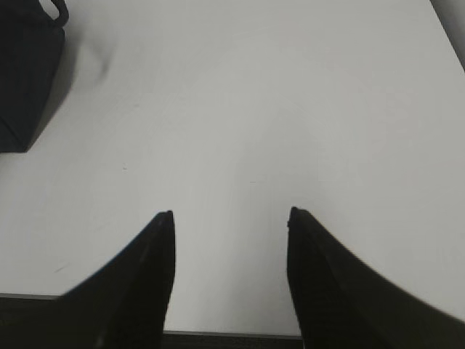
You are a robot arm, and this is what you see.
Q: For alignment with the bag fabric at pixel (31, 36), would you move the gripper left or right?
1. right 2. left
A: 2
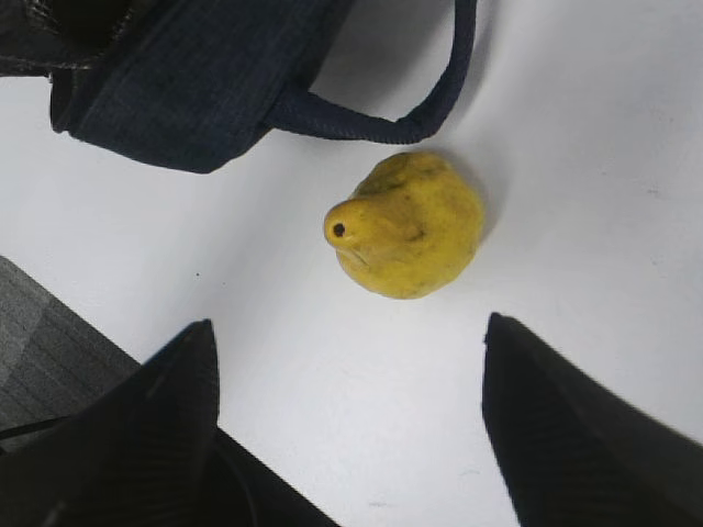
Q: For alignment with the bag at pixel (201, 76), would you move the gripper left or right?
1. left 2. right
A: 1
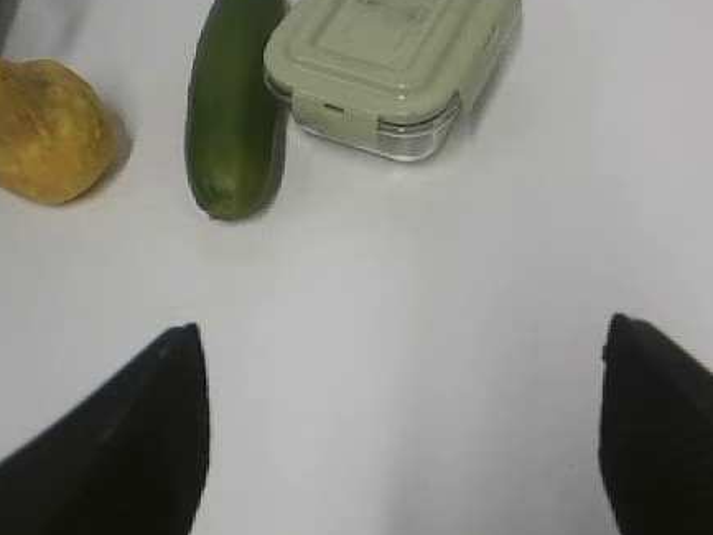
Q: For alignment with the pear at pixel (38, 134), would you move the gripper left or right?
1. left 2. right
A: 1
